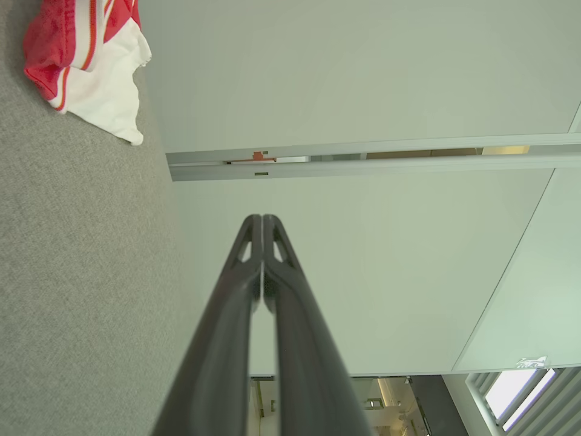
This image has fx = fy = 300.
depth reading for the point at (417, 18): 23.2 inches
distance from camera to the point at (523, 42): 24.5 inches
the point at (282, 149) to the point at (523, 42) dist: 21.1 inches
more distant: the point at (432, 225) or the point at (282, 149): the point at (432, 225)
